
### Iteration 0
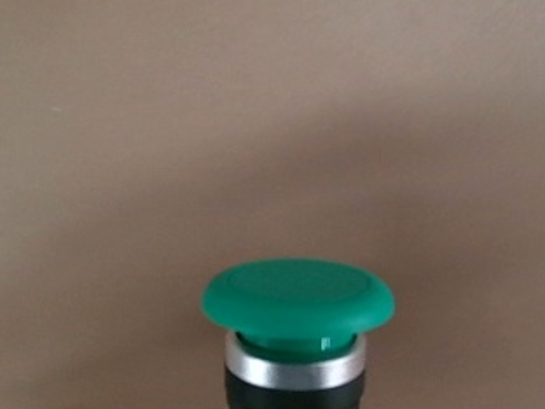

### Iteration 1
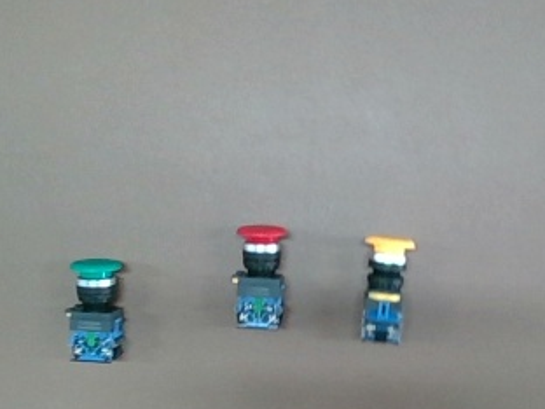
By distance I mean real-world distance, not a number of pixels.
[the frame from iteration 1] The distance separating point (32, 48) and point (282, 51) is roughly 8 inches.
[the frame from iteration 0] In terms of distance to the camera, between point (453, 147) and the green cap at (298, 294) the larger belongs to point (453, 147).
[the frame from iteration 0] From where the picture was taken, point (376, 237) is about 15 inches away.
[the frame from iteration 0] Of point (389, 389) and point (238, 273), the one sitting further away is point (389, 389).
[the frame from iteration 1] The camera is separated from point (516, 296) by 21 inches.
